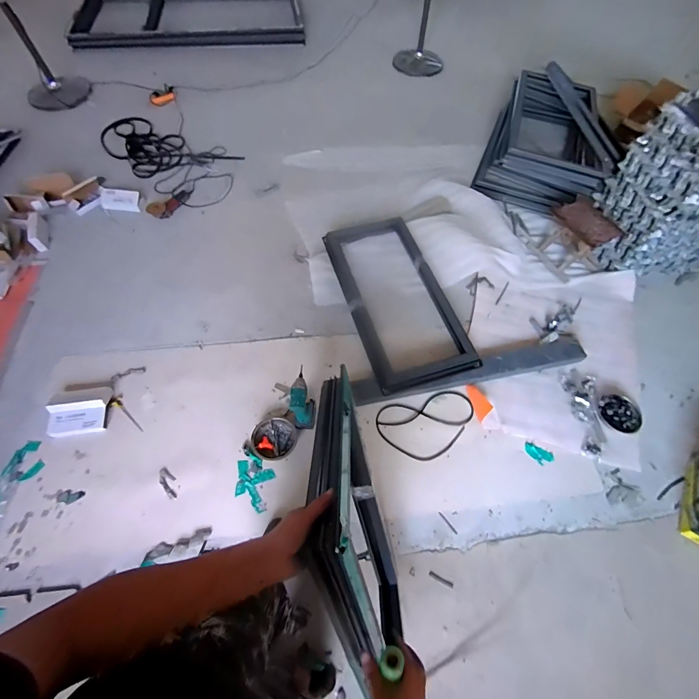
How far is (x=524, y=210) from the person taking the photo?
7.764ft

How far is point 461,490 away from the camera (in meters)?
1.44

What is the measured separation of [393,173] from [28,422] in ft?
8.36

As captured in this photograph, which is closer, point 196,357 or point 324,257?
point 196,357

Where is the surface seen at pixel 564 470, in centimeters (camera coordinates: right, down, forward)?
(92.0, 51.9, 151.7)

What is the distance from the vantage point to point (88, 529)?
1329mm

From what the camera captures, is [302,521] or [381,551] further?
[381,551]

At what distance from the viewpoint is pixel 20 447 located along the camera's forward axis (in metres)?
1.46

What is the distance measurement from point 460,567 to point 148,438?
1.33 metres

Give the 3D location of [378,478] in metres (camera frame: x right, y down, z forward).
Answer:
(0.120, 0.535, 1.468)

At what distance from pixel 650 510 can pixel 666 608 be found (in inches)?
13.42

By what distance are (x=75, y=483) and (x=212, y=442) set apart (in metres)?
0.54

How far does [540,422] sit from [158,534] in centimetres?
163.3

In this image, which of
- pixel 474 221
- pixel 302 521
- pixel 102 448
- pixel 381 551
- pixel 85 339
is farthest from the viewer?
pixel 474 221

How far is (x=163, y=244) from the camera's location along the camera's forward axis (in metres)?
2.06

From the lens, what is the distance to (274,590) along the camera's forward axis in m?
0.77

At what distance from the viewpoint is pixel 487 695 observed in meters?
1.12

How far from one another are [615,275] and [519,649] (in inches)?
76.01

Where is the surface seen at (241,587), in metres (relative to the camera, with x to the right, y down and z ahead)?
(-0.134, 0.296, 0.441)

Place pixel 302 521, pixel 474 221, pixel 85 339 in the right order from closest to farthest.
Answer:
pixel 302 521 < pixel 85 339 < pixel 474 221

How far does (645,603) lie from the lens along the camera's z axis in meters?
1.26

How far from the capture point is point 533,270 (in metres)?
2.08
